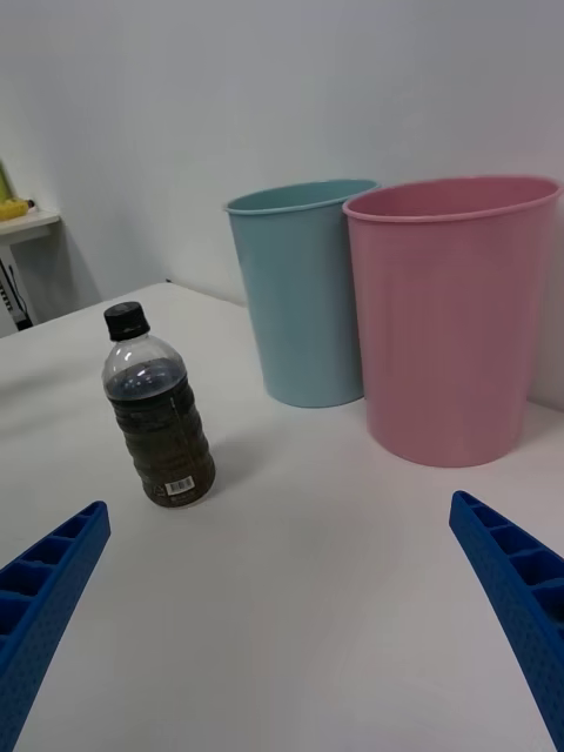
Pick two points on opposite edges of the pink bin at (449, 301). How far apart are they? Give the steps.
Real size: about 26.3 cm
Edge pixels: (451, 178), (482, 462)
Size in the image = sqrt((482 - 451)^2 + (462 - 178)^2) = 286 px
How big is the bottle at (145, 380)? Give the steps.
Real size: about 18.2 cm
Edge pixels: (119, 303), (186, 503)
Size in the image = sqrt((186 - 119)^2 + (503 - 303)^2) = 211 px
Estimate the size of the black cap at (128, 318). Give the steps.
Real size: about 2.8 cm
Edge pixels: (108, 326), (143, 314)
Size in the image = sqrt((143 - 108)^2 + (326 - 314)^2) = 37 px
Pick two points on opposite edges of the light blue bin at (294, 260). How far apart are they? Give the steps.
Real size: about 26.5 cm
Edge pixels: (299, 185), (336, 404)
Size in the image = sqrt((336 - 299)^2 + (404 - 185)^2) = 222 px
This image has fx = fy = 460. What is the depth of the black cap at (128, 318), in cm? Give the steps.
Depth = focal length * real size / size in the image = 460 * 2.8 / 37 = 34.8 cm
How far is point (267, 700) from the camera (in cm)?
26.7
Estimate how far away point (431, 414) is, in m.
0.39
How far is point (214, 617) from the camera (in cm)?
31.9
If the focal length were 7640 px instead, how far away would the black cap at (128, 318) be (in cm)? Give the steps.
Depth = focal length * real size / size in the image = 7640 * 2.8 / 37 = 578.2 cm
